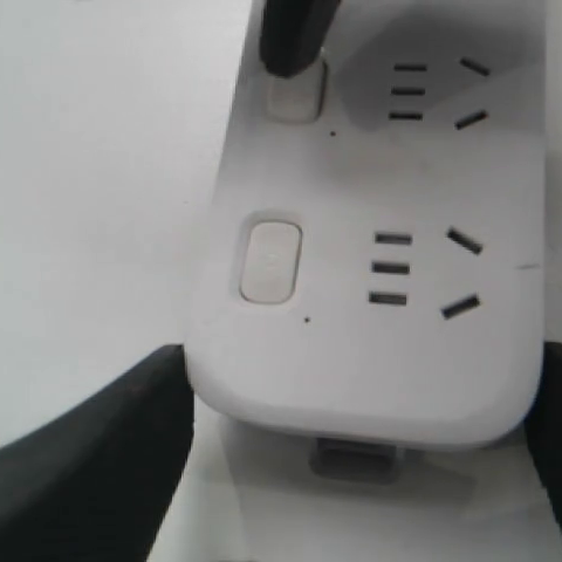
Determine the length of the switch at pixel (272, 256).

~1.8 cm

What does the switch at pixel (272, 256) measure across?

~1.1 cm

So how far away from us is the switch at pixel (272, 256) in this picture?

~11.8 cm

